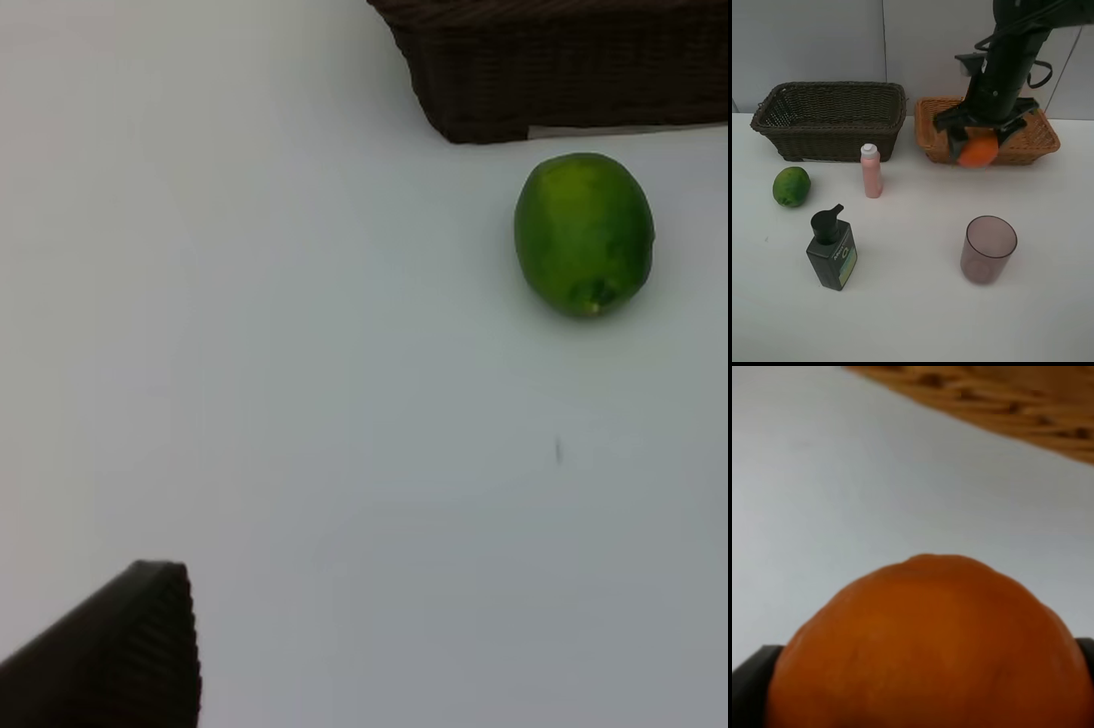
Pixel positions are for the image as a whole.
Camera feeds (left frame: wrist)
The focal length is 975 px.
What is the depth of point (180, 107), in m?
0.556
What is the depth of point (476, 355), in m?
0.440
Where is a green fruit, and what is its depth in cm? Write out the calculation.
Location: (586, 233)
Endpoints: (585, 153), (585, 319)
Apparent size = 319 - 153 = 166 px
Real size ≈ 7.5 cm
Distance from the camera = focal length × real size / apparent size = 975 × 7.5 / 166 = 44.1 cm
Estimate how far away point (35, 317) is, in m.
0.461
